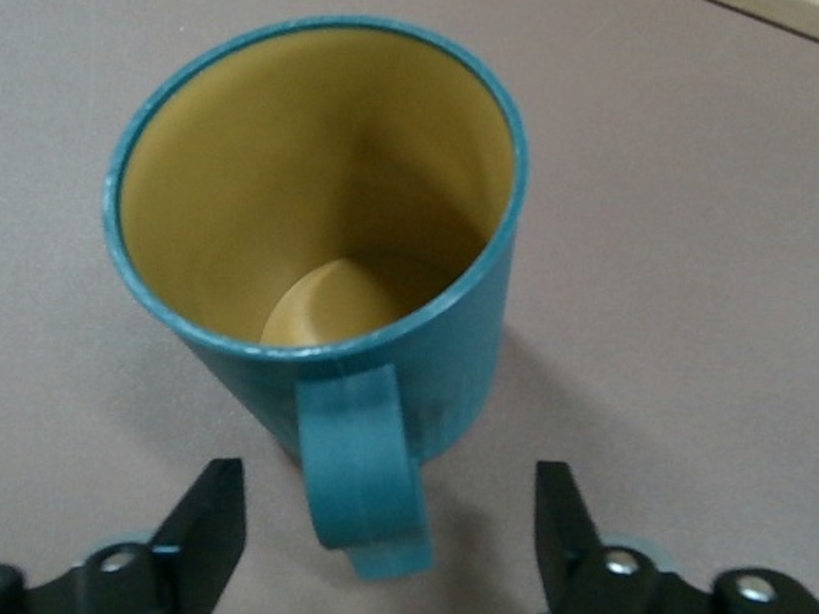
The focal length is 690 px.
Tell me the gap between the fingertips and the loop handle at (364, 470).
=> From the fingertips, the distance to the loop handle at (364, 470) comes to 5.8 cm.
